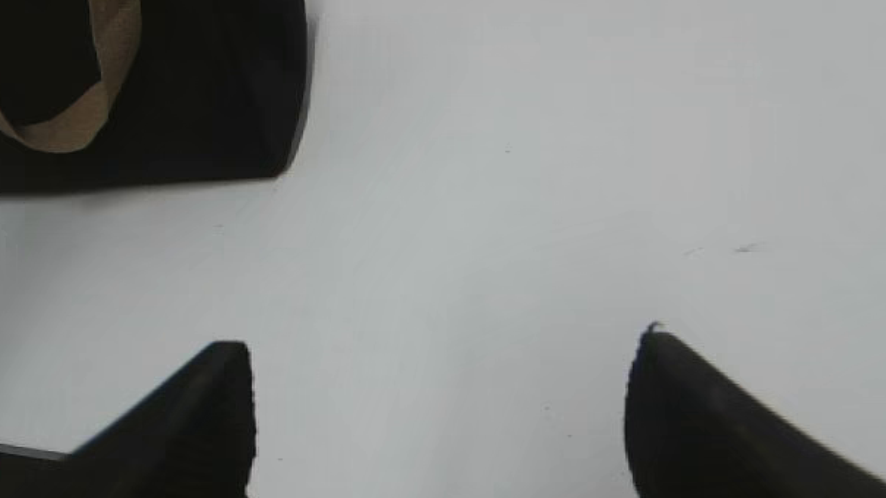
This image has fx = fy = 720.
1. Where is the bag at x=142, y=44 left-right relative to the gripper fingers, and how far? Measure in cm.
Left 14.2 centimetres
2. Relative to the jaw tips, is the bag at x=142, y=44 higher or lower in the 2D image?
Higher
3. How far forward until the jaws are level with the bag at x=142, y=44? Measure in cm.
26.9 centimetres
